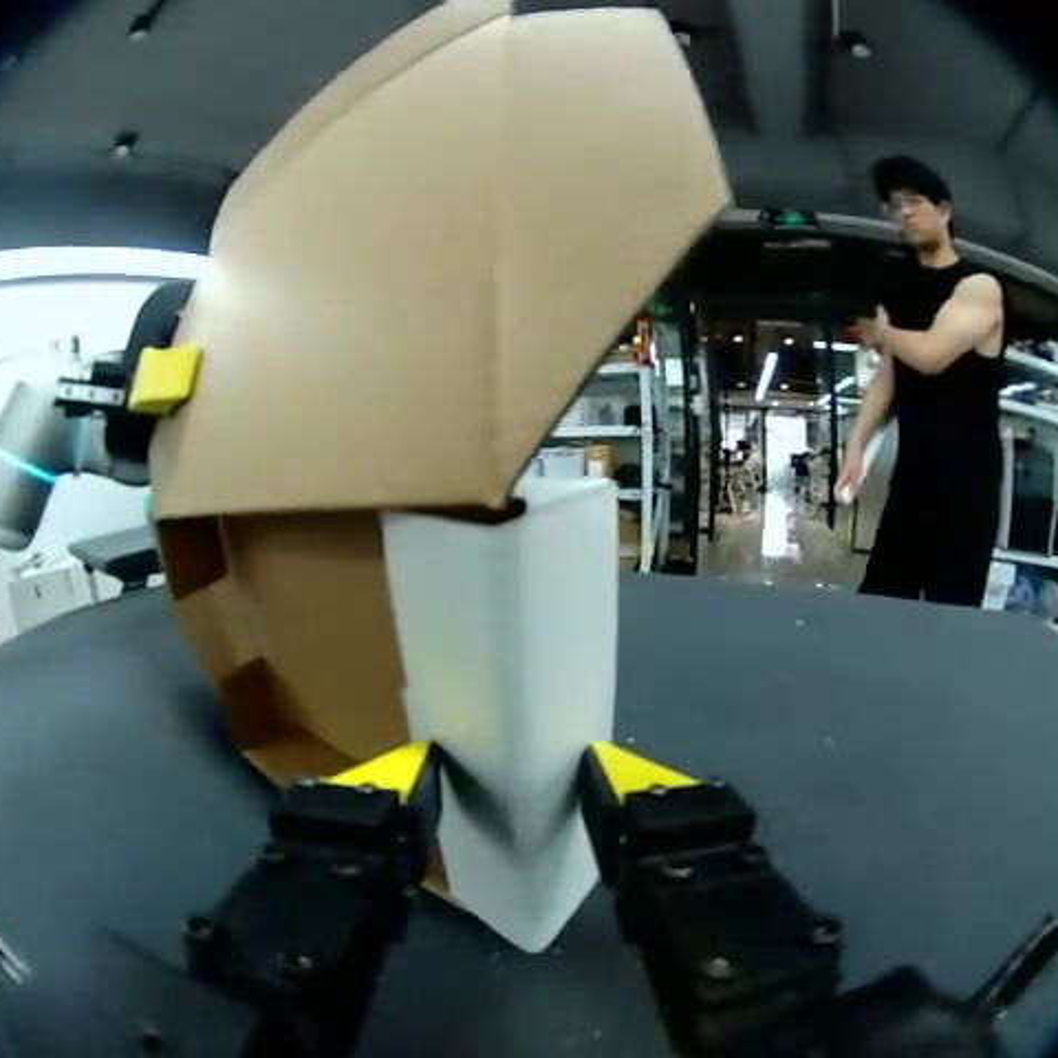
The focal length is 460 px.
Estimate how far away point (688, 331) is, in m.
2.29
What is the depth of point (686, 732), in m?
0.23
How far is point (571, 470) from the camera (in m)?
2.64
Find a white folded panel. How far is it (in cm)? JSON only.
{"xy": [512, 640], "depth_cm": 8.3}
